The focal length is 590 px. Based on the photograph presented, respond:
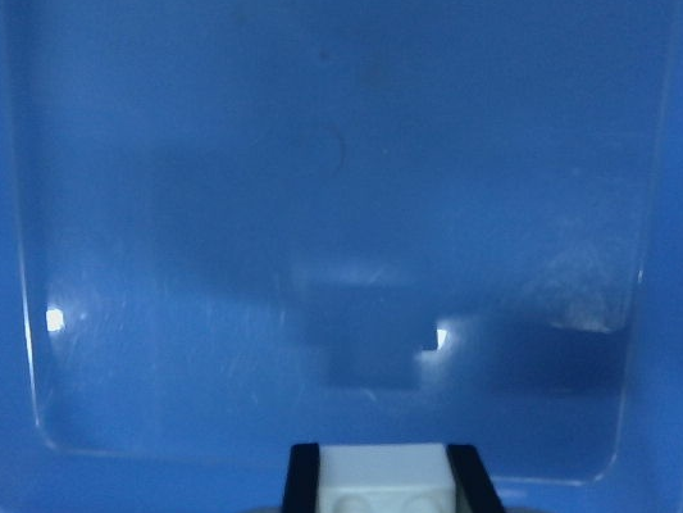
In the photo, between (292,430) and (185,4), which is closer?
(185,4)

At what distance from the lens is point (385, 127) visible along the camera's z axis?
0.669ft

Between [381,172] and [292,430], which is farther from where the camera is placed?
[292,430]

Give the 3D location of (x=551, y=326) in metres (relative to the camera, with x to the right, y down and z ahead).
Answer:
(0.076, 0.025, 0.214)

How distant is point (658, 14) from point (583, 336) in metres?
0.110

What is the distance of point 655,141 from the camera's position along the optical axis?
19.9cm

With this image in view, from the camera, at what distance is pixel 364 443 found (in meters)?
0.228

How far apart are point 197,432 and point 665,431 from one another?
0.168 metres

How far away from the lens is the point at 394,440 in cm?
22.7

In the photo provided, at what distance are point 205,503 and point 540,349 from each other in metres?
0.135

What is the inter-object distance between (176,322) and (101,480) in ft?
0.215

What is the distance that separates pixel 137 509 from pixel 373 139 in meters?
0.156

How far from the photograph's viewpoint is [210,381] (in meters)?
0.227

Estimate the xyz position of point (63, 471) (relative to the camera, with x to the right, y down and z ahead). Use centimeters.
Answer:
(-10.5, 8.1, 22.3)

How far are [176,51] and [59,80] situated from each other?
43 millimetres

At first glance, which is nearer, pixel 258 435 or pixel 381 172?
pixel 381 172

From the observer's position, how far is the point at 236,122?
20.8 cm

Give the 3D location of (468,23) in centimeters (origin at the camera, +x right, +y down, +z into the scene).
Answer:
(4.1, -7.6, 19.4)

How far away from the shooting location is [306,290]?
21.8cm

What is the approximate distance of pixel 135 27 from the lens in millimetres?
204

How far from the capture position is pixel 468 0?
0.631 ft
